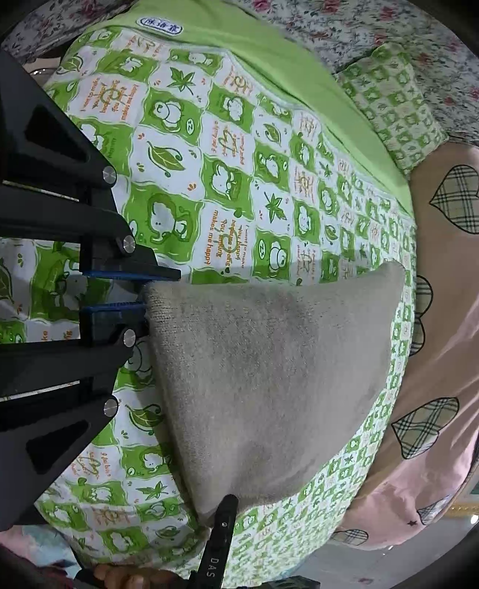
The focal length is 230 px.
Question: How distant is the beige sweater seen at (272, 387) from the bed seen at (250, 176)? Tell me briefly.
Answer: About 15.3 centimeters.

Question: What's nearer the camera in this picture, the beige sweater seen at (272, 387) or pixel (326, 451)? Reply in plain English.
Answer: The beige sweater seen at (272, 387), by the look of it.

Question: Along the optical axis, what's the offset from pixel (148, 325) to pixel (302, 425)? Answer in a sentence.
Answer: Pixel (302, 425) is farther by 4.5 centimeters.

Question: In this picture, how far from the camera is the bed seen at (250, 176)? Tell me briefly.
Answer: 16.4 centimeters.

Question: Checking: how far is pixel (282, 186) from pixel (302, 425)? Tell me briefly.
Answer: Roughly 20.2 centimeters.

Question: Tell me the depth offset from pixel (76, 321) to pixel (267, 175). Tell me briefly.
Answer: 7.9 centimeters.

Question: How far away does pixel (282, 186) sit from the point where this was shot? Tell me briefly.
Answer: Around 18.9 centimeters.

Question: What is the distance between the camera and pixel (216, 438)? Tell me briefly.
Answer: Looks like 11.3 centimeters.

